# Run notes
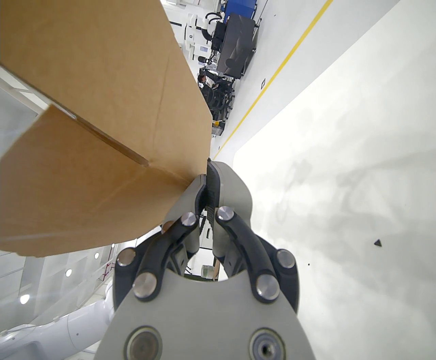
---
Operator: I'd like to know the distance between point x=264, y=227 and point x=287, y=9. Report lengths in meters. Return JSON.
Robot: {"estimate_m": 2.691}
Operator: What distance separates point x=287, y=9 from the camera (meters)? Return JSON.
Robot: {"estimate_m": 1.842}
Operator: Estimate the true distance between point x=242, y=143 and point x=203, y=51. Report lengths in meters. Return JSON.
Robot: {"estimate_m": 1.998}
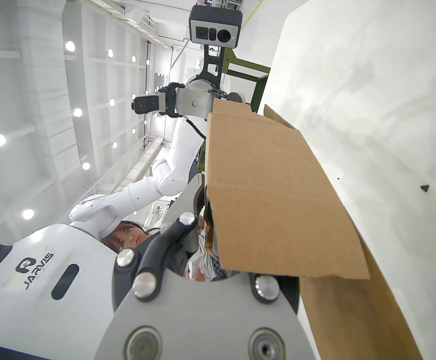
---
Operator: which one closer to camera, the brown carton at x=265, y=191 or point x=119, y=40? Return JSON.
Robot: {"estimate": "brown carton at x=265, y=191"}
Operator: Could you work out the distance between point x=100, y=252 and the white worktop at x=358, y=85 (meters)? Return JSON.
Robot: {"estimate_m": 0.605}
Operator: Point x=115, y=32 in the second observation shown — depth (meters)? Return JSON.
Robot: {"estimate_m": 4.343}
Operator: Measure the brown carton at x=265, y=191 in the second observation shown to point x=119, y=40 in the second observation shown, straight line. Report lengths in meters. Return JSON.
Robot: {"estimate_m": 6.625}
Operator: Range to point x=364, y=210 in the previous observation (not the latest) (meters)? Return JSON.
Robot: {"estimate_m": 0.177}
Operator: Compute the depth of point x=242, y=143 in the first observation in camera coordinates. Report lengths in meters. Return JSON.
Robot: {"estimate_m": 2.445}
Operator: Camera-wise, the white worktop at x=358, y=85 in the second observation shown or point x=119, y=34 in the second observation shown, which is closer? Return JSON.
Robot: {"estimate": "white worktop at x=358, y=85 in the second observation shown"}
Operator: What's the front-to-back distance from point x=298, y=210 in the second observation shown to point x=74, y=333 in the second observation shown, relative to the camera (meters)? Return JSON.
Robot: {"estimate_m": 0.174}
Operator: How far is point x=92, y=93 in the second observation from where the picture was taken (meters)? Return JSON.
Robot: {"estimate_m": 4.096}
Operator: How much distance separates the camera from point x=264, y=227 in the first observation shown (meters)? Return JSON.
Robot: {"estimate_m": 0.387}
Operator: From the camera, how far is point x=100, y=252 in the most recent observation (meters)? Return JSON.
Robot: {"estimate_m": 0.370}
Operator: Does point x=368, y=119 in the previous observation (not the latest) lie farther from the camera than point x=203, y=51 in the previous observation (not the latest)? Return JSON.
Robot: {"estimate": false}
